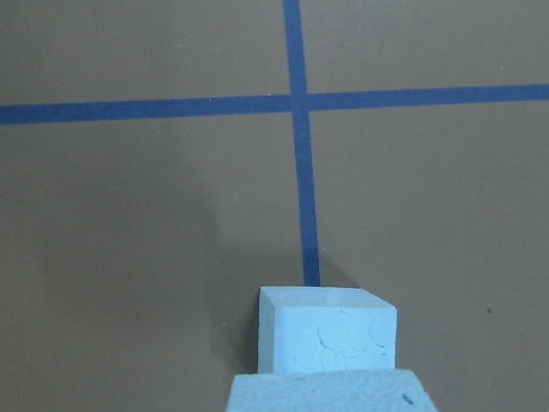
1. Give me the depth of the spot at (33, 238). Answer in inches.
~10.4 inches
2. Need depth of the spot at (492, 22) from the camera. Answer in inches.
~11.7 inches
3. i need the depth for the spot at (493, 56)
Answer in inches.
~11.7 inches
